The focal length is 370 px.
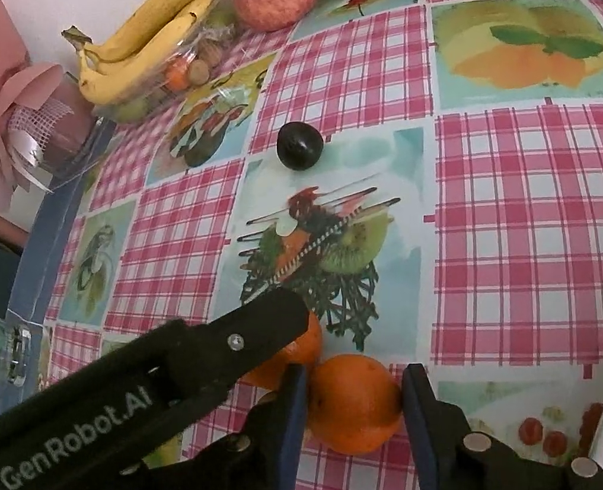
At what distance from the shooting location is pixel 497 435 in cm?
10.1

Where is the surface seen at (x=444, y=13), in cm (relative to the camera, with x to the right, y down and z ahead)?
(9.2, -16.6, 20.3)

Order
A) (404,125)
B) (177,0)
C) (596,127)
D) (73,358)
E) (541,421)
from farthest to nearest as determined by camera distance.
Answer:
(177,0) → (73,358) → (404,125) → (596,127) → (541,421)

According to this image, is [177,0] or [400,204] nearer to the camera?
[400,204]

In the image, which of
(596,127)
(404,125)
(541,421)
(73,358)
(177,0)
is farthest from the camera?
(177,0)

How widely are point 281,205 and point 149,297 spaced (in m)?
0.12

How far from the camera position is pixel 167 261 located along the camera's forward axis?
240 mm

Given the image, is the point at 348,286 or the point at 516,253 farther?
the point at 348,286

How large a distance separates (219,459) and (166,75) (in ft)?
1.19

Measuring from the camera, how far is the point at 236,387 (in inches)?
6.67

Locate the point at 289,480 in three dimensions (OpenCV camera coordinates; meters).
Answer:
(-0.005, 0.054, 0.072)

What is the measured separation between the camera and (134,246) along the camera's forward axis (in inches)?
10.89

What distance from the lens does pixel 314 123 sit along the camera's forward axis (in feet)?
0.71

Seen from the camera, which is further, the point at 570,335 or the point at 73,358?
the point at 73,358

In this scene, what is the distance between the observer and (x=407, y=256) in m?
0.15

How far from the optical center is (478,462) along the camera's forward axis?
0.196ft

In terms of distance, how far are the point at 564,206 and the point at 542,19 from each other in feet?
0.47

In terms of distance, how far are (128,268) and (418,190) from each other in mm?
224

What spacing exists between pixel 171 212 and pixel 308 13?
0.756 feet

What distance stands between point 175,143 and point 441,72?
22.4 cm

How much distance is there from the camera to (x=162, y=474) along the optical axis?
68 mm

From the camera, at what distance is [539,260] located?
0.389ft

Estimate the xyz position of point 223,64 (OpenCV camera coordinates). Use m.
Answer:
(-0.085, -0.186, 0.337)
